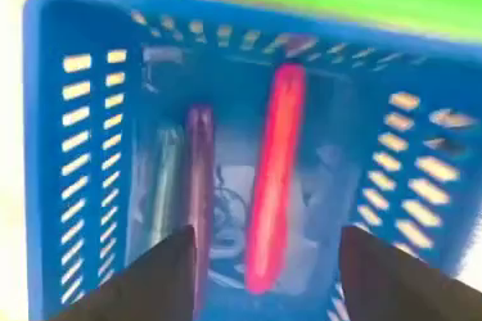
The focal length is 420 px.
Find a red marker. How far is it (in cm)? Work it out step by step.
Pixel: (270, 177)
Endpoints: (261, 291), (289, 63)
Span in pixels = sqrt((289 - 261)**2 + (291 - 63)**2) = 230 px
Physical span ~ 8.9 cm
Distance = focal length * physical span / span in pixels = 420 * 8.9 / 230 = 16.3 cm
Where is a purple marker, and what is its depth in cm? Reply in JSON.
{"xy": [197, 184], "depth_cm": 15.6}
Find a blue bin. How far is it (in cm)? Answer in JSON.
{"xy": [67, 159], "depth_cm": 11.2}
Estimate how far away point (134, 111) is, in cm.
14.8
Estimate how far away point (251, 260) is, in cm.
16.4
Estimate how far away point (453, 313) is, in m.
0.062
